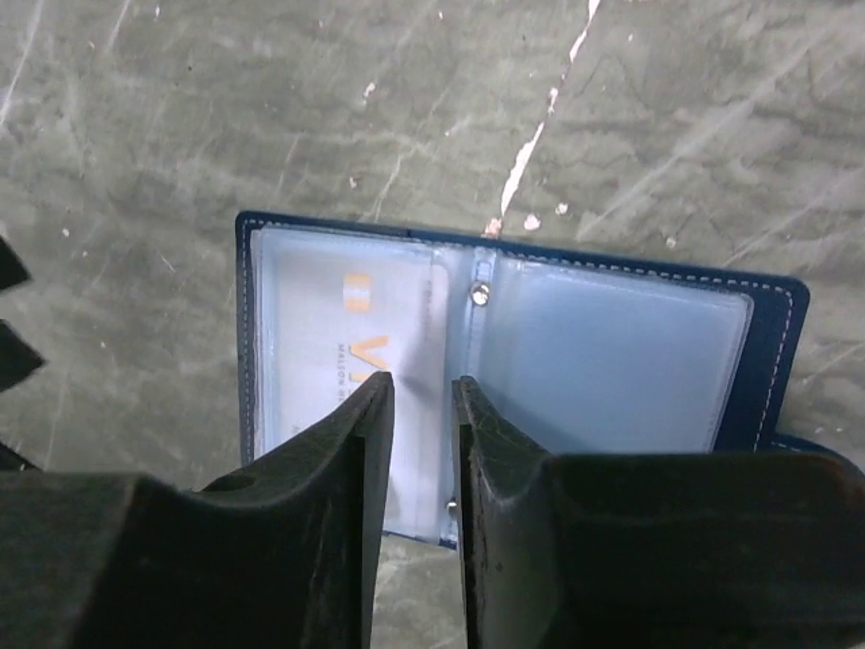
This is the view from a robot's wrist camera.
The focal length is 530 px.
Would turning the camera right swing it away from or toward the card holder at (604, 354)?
toward
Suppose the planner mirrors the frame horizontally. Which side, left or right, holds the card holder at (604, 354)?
left
